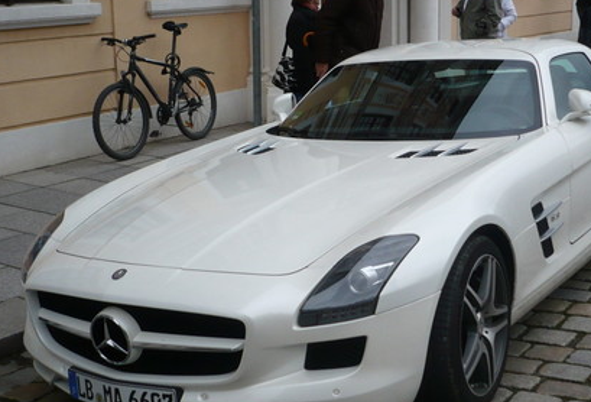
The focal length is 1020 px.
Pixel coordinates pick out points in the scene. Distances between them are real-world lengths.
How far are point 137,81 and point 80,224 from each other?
20.1ft

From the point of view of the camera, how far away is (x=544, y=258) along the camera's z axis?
4.57 meters

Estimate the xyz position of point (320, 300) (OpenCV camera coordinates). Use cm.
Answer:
(8, 34, 351)

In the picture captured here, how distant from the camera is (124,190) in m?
4.88

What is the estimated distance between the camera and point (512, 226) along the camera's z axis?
167 inches

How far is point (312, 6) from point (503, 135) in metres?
4.06

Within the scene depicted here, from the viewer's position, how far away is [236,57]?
38.2ft

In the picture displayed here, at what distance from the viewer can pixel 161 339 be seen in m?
3.59

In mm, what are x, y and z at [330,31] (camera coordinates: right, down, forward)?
(273, -1339, 8044)

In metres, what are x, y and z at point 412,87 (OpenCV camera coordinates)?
(0.61, -0.59, 5.28)

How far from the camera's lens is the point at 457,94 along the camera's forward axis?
16.9 ft

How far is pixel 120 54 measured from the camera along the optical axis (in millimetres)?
10125

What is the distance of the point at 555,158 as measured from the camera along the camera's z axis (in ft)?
15.7

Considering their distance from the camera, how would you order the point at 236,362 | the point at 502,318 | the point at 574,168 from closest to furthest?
the point at 236,362 < the point at 502,318 < the point at 574,168

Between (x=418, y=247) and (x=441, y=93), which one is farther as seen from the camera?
(x=441, y=93)

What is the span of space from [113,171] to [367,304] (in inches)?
229

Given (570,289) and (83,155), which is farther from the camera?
(83,155)

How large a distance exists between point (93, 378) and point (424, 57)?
267 cm

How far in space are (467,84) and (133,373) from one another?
2432 mm

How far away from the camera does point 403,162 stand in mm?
4583

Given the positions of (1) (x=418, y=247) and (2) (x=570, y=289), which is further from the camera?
(2) (x=570, y=289)

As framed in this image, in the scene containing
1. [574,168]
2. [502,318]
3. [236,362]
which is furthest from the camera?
[574,168]

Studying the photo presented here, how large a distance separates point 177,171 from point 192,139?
18.0ft
